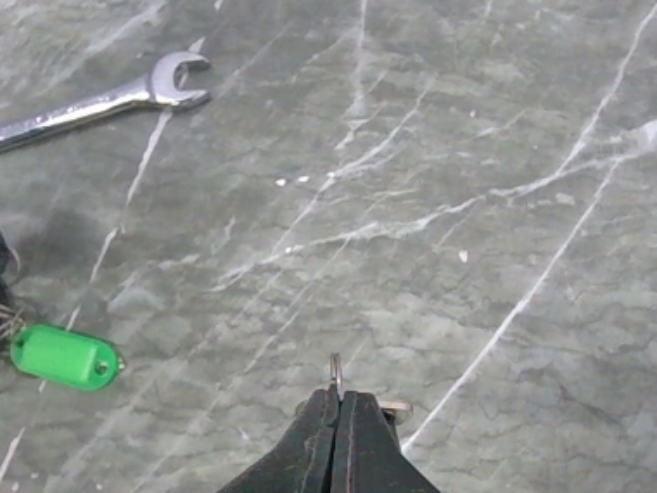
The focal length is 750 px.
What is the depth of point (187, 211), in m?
0.355
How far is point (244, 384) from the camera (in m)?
0.323
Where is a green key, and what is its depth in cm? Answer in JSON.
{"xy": [63, 357], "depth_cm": 32.1}
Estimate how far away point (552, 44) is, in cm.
37.3
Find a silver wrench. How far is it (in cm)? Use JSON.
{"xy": [154, 92], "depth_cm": 37.4}
